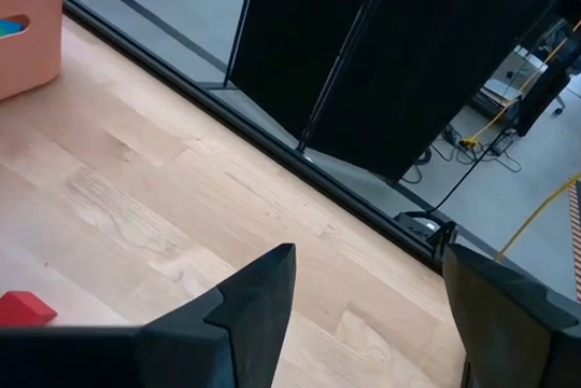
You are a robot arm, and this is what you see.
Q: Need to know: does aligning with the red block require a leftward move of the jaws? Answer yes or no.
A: Yes
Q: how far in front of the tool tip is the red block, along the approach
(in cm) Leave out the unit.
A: 11.1
